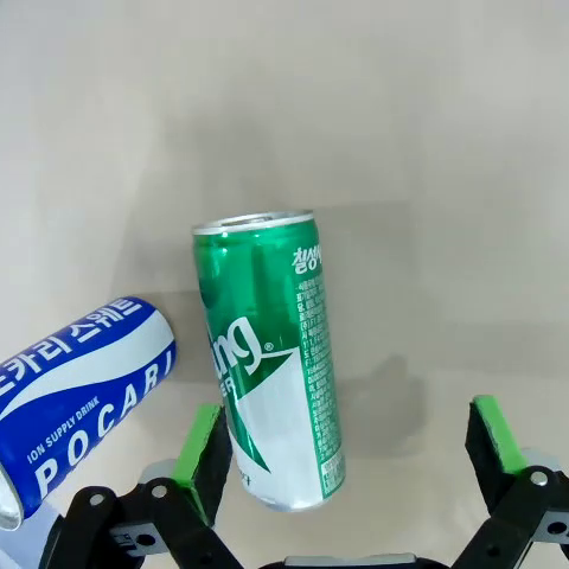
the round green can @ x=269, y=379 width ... 48 mm.
